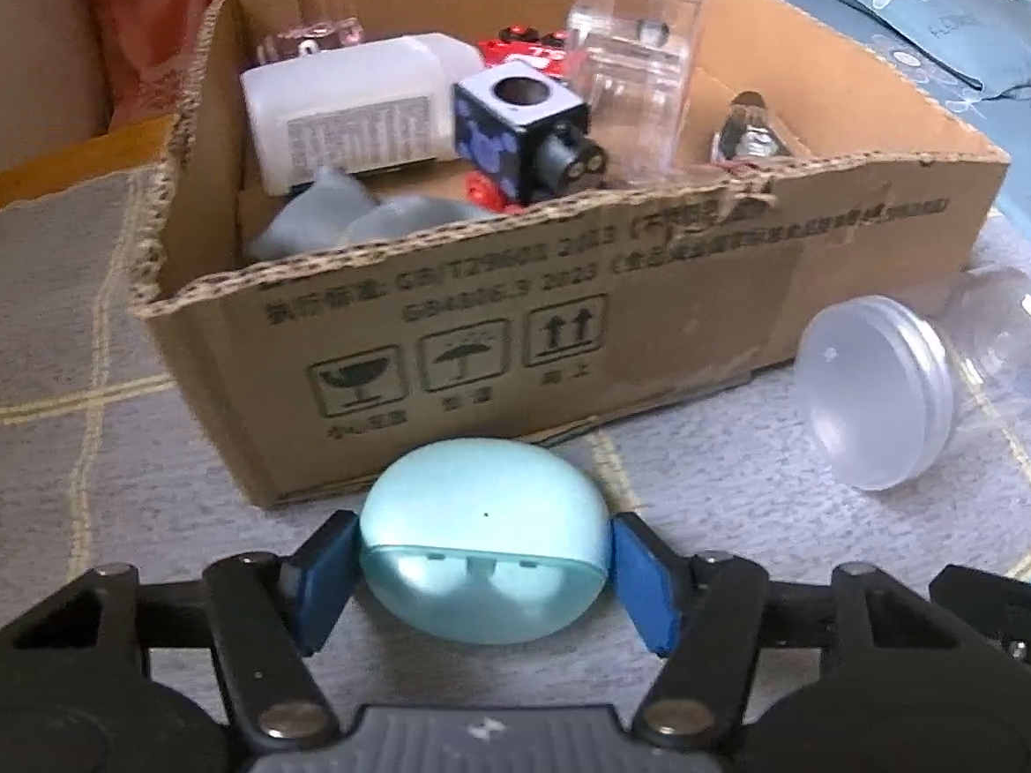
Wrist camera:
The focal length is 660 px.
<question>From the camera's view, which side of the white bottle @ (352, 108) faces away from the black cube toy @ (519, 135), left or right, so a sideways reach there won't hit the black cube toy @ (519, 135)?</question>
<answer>Left</answer>
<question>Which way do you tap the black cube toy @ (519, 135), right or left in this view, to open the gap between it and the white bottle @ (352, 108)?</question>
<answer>Right</answer>
